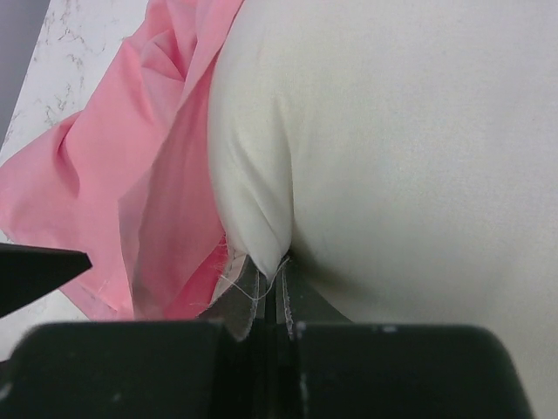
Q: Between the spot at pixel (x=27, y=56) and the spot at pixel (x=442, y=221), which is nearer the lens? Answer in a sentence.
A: The closer one is the spot at pixel (x=442, y=221).
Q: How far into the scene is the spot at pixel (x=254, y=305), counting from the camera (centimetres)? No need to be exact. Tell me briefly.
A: 9 cm or so.
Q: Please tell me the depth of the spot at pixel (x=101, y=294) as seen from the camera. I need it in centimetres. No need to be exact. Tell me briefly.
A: Looks like 39 cm.
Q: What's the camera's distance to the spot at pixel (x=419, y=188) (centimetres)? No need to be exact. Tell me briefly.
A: Somewhere near 10 cm.
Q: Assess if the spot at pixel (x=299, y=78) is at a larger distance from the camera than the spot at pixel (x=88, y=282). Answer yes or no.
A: no
